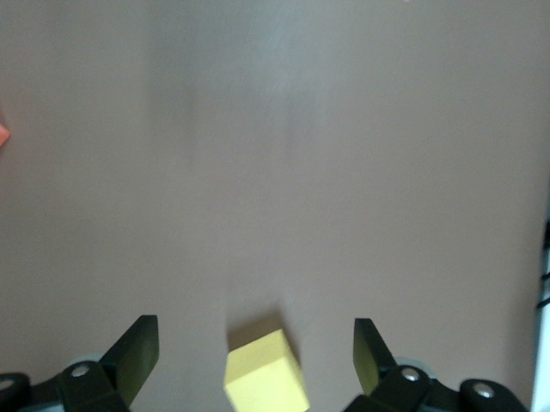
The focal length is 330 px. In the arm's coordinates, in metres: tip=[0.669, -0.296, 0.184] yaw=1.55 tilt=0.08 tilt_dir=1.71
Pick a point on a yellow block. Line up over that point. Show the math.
Yellow block: pixel (264, 379)
Where the gripper would land: (254, 254)
Offset right in the image: about 0.006 m
Offset up in the image: about -0.104 m
Image right, in the arm's axes = (cos(yaw), sin(yaw)) = (cos(1.55), sin(1.55)) = (0.021, 1.000)
Image up, in the arm's axes = (-sin(yaw), cos(yaw)) = (-1.000, 0.021)
Move = offset right * image right + offset up * image up = 0.006 * (0.021, 1.000) + (-0.104) * (-1.000, 0.021) = (0.104, 0.004) m
New position = tip + move = (0.669, -0.296) + (0.104, 0.004) = (0.773, -0.292) m
Length of the move = sqrt(0.104^2 + 0.004^2) = 0.104 m
Lined up to begin with (within 0.02 m)? 0.104 >= 0.02, so no
